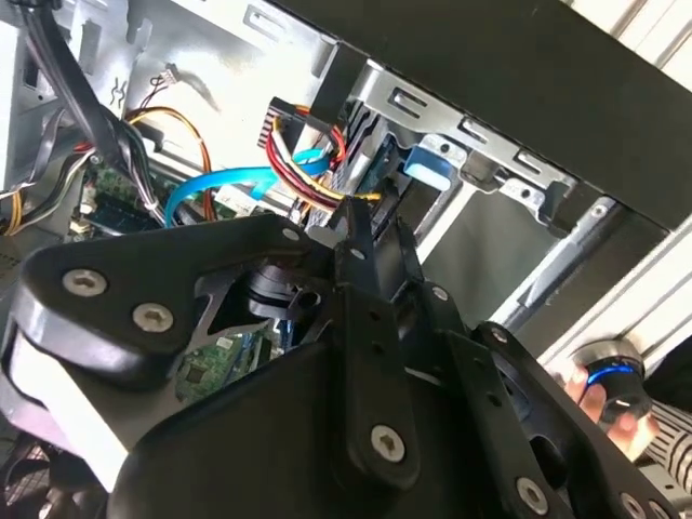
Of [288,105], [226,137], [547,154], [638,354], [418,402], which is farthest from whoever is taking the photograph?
[638,354]

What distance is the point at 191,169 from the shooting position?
312 millimetres

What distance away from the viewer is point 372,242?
130mm

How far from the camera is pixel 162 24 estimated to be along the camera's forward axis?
0.878 ft

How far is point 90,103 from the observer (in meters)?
0.174

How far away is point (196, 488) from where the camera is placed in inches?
2.06

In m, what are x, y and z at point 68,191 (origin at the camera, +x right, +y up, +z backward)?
(-0.204, 0.049, -0.315)

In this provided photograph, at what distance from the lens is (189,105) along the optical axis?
0.294 m

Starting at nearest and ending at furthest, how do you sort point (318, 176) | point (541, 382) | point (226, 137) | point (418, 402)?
point (418, 402), point (541, 382), point (318, 176), point (226, 137)

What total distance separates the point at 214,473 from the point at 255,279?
5.3cm

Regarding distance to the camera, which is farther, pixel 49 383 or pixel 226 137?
pixel 226 137

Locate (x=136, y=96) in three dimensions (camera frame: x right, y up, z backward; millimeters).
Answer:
(-138, 107, -283)

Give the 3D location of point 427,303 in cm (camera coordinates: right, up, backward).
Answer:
(2.3, -1.3, -11.8)

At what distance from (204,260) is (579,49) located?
0.376 ft

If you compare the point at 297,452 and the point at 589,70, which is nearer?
the point at 297,452

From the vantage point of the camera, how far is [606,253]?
152 mm

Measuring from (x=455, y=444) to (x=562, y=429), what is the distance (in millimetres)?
33

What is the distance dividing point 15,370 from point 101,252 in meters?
0.024

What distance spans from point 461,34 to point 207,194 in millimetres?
206

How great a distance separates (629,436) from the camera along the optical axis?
40.0 cm

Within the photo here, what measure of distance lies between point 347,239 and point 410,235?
0.103ft

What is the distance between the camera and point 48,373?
66 mm

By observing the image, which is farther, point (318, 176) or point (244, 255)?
point (318, 176)
